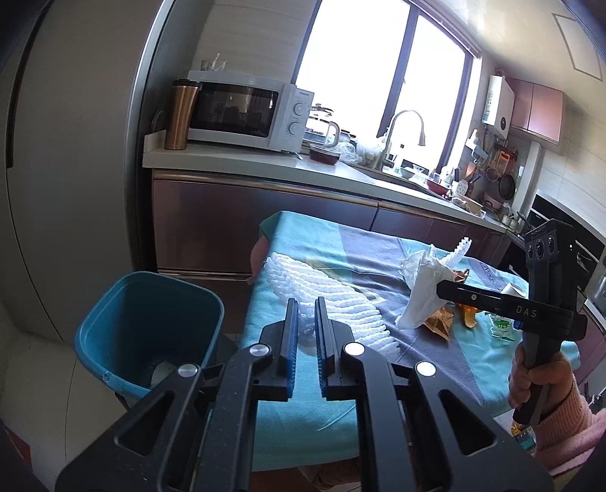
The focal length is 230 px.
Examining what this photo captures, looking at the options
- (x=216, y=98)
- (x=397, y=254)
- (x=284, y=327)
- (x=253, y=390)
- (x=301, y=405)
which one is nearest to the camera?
(x=253, y=390)

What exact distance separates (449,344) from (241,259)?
0.61 meters

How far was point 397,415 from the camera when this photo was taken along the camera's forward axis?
4.5 cm

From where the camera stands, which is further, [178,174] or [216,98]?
[216,98]

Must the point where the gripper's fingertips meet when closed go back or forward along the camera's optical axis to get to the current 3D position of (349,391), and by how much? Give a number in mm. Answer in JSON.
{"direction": "back", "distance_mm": 66}

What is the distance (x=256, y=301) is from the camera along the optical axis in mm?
270

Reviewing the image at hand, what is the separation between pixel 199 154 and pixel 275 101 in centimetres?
32.0

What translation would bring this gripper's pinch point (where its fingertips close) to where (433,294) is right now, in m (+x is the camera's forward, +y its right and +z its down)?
(0.065, 0.123, 0.012)

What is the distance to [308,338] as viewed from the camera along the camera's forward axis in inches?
4.92

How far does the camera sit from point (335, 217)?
74.1 cm

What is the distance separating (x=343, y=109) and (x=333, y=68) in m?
0.27

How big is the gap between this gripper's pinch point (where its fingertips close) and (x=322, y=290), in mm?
37

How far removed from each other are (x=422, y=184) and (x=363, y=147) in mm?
488

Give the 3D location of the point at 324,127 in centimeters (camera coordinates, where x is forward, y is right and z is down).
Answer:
(99.3, 9.1, -55.0)

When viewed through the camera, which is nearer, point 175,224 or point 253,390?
point 253,390

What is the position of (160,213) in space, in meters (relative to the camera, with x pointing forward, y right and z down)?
(0.554, -0.398, -0.088)

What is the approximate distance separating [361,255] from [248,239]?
1.223 feet

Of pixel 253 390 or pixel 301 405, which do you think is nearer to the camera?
pixel 253 390

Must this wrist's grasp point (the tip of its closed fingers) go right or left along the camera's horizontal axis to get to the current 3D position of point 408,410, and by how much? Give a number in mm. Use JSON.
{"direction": "right", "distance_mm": 34}

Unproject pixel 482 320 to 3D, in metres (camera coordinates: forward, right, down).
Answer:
(0.336, 0.343, 0.146)

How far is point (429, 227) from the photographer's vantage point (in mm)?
920

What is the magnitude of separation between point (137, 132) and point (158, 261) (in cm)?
39.3

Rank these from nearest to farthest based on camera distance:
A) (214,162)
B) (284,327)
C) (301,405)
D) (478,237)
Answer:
(284,327) → (301,405) → (214,162) → (478,237)

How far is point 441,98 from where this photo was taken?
52.31 inches

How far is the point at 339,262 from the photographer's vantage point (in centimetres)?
38.8

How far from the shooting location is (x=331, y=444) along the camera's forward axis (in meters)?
0.14

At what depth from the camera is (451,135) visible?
151.4cm
